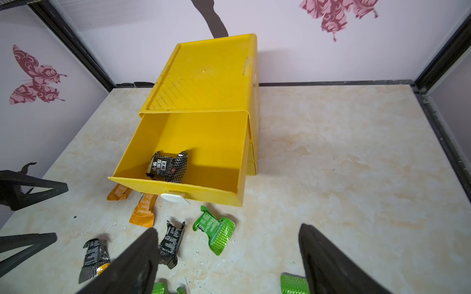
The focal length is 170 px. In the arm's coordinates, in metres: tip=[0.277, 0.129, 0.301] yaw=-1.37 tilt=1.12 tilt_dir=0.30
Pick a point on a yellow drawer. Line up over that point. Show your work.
Yellow drawer: pixel (204, 76)
Where the gripper would land: (260, 263)
Offset right in the picture ≈ -0.064 m
Offset up in the picture ≈ 0.257 m
Picture right, in the arm's axes = (cos(yaw), sin(yaw)) = (cos(-1.37), sin(-1.37)) = (0.199, -0.980)
Picture up, in the arm's axes = (-sin(yaw), cos(yaw)) = (0.980, 0.199)
Move = offset right × picture right + offset up × picture up = -0.064 × (0.199, -0.980) + 0.257 × (0.980, 0.199) = (0.239, 0.114) m
New position = tip + move = (0.277, 0.129) + (0.239, 0.114) = (0.516, 0.243) m
Length of the move = √(0.239² + 0.114²) = 0.265 m
Already lined up (within 0.02 m)? 0.265 ≥ 0.02, so no
